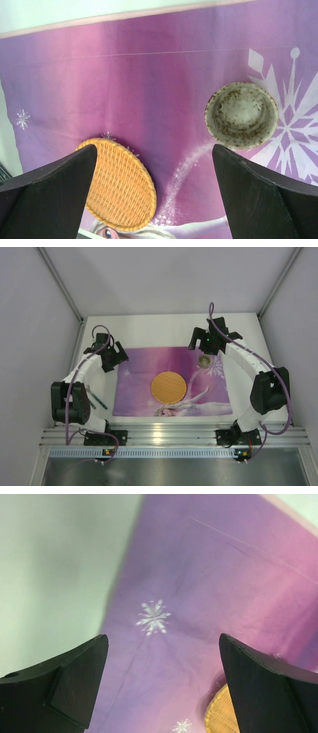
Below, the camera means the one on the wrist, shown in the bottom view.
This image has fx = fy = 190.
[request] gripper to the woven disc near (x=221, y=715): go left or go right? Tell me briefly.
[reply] The woven disc near (x=221, y=715) is positioned to the gripper's right.
